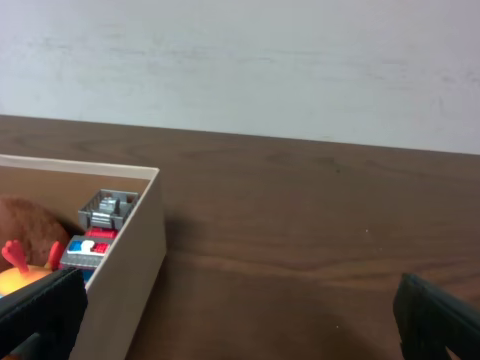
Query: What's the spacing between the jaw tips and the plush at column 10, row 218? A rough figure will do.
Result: roughly 224 millimeters
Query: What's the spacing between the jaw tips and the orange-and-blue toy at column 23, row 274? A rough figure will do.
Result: roughly 189 millimeters
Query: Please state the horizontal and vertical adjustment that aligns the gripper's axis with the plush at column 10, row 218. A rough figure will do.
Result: left by 170 millimeters, down by 57 millimeters
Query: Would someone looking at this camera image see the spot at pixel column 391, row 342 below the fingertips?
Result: yes
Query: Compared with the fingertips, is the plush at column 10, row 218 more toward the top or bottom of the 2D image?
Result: top
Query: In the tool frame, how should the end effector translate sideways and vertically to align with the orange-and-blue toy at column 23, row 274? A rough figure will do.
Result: left by 143 millimeters, down by 77 millimeters
